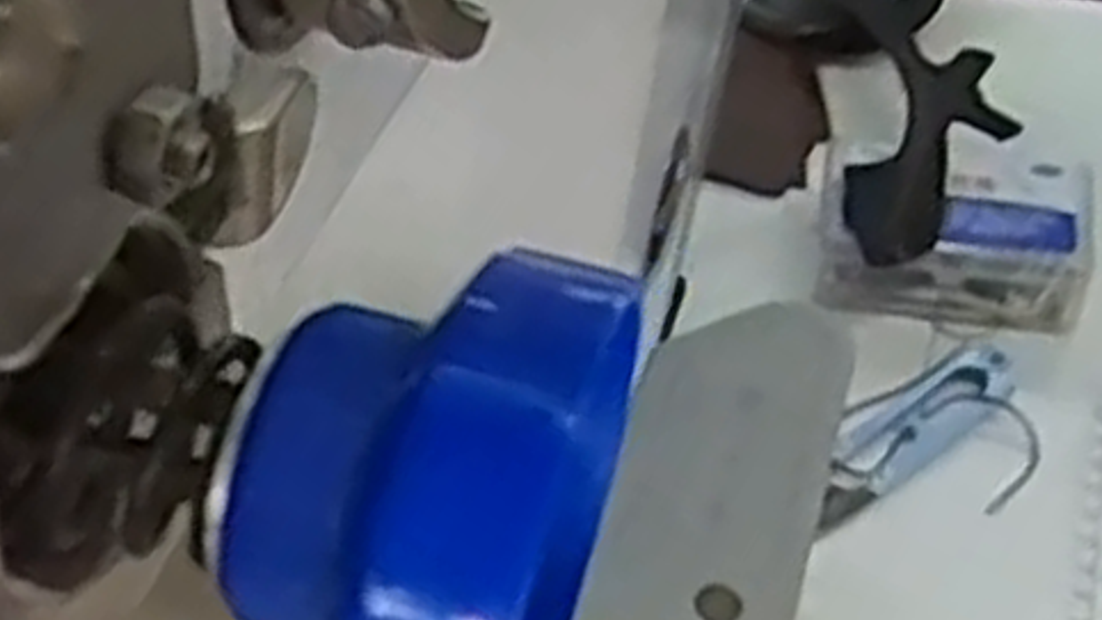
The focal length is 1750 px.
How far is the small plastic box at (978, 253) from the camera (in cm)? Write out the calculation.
Endpoints: (818, 228), (1093, 250)
Physical span ≈ 9.2 cm
Apparent span = √((1093 - 818)² + (250 - 228)²) = 276 px
Depth = focal length · physical span / apparent span = 1750 · 9.2 / 276 = 58.3 cm
